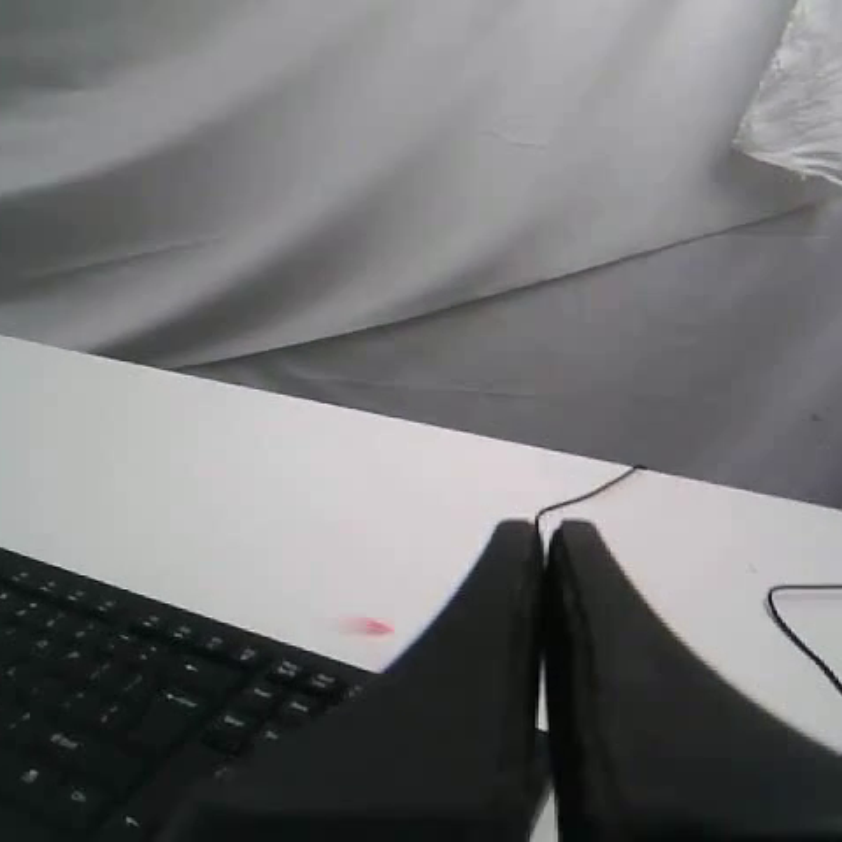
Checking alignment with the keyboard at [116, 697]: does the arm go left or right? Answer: left
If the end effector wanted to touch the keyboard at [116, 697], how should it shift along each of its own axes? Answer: Left: 7.2 in, down: 7.4 in, forward: 8.3 in.
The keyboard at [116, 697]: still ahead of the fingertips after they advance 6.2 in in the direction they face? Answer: Yes.
